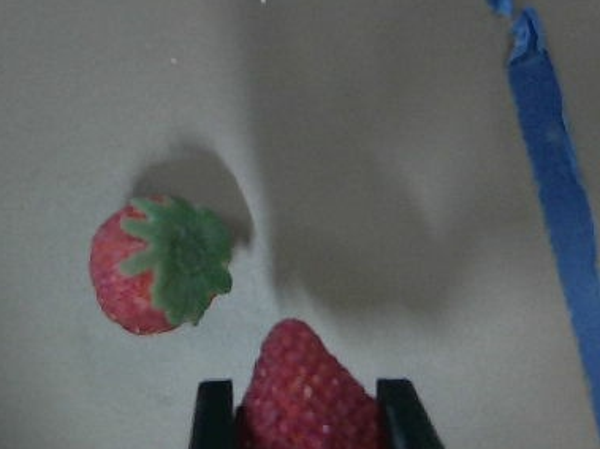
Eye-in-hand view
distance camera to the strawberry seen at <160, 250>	0.156 metres.
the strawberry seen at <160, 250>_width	0.030 metres.
